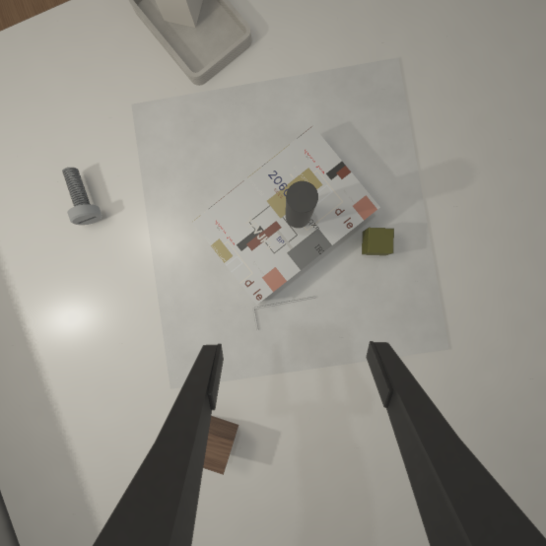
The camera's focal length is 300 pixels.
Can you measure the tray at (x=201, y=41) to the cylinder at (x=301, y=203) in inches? ~12.4 inches
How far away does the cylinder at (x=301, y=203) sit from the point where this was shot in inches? ~11.3 inches
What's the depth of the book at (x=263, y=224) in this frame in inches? ~14.5 inches
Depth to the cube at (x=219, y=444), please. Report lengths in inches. ~14.0 inches
